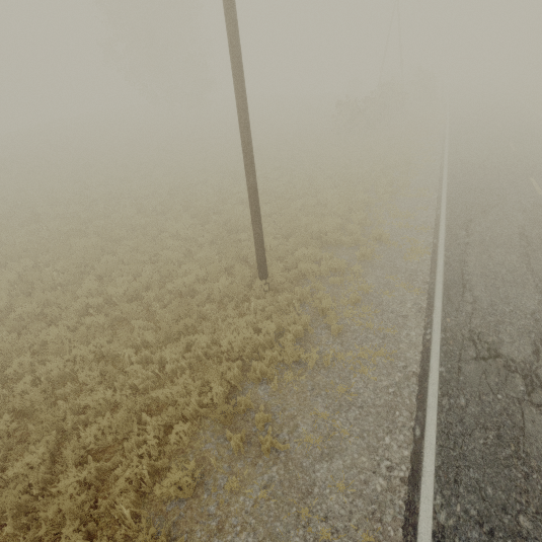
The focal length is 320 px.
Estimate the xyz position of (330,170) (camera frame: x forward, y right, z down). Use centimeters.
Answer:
(1781, 330, -549)

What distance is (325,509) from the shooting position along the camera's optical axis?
4.74m

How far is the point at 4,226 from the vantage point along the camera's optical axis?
1437 cm

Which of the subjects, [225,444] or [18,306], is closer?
[225,444]

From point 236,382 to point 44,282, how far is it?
24.9 ft

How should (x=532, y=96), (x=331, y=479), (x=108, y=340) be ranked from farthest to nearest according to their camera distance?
(x=532, y=96) > (x=108, y=340) > (x=331, y=479)

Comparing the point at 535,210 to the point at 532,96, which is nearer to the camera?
the point at 535,210

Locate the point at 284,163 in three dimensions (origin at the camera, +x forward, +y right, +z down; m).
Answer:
(20.33, 0.85, -6.67)

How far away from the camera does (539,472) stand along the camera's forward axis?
15.3ft

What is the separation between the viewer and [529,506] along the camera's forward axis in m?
4.34

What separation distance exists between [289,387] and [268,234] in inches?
251

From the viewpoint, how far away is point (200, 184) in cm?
1779

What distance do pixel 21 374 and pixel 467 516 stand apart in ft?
29.4

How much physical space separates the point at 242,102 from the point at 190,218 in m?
8.37

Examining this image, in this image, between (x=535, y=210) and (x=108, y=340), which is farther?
(x=535, y=210)

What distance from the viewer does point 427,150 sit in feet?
68.1

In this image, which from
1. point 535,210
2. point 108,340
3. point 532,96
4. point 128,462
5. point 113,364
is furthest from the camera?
point 532,96

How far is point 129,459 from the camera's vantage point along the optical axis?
5.55 metres

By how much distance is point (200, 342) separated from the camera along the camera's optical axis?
771 cm

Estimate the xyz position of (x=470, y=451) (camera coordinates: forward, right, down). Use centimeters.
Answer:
(505, 321, 290)

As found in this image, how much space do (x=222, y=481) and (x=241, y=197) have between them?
12530mm
